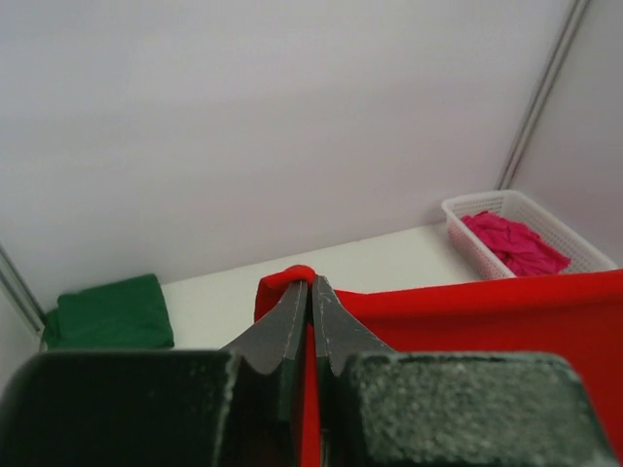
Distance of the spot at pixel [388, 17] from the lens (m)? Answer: The camera is 0.669 m from the spot at pixel [388, 17].
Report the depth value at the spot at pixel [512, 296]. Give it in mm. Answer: The depth is 176 mm.
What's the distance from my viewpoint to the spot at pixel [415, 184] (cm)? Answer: About 95.4 cm.
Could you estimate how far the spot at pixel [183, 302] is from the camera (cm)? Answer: Roughly 83.5 cm.
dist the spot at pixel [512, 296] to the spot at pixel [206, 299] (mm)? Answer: approx 743 mm
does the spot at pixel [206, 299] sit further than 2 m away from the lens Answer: no
